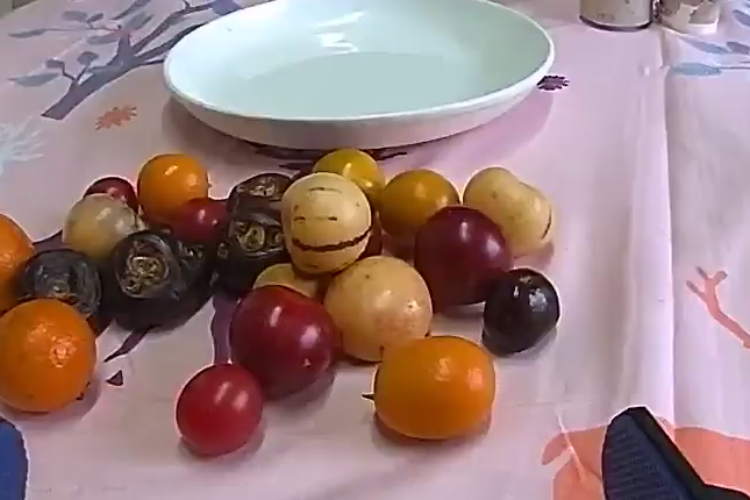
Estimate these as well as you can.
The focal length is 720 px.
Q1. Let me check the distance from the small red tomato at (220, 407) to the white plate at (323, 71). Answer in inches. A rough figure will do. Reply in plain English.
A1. It's about 13 in.

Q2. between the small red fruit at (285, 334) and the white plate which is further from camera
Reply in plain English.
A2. Probably the white plate.

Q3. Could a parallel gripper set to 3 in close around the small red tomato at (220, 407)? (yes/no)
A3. yes

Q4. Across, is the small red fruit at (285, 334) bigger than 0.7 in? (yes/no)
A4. yes

